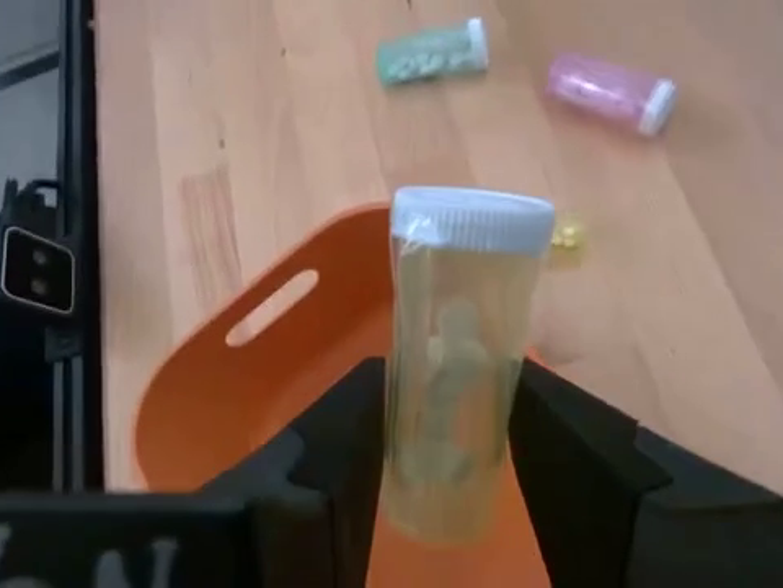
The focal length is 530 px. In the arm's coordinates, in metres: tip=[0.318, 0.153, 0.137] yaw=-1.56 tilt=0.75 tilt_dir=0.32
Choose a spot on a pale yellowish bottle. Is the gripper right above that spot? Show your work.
Pale yellowish bottle: pixel (451, 353)
Going straight down, the gripper lands at: (447, 383)
Gap right in the picture ≈ 0.004 m
Gap up in the picture ≈ 0.002 m
Picture right, in the arm's axes = (cos(yaw), sin(yaw)) = (cos(-1.56), sin(-1.56)) = (0.011, -1.000)
Picture up, in the arm's axes = (-sin(yaw), cos(yaw)) = (1.000, 0.011)
Move = gap right × picture right + gap up × picture up = 0.004 × (0.011, -1.000) + 0.002 × (1.000, 0.011) = (0.002, -0.004) m
Target = tip + move = (0.318, 0.153) + (0.002, -0.004) = (0.320, 0.149) m
Distance to move = √(0.002² + (-0.004)²) = 0.004 m
Lined up (within 0.02 m)? 0.004 < 0.02, so yes
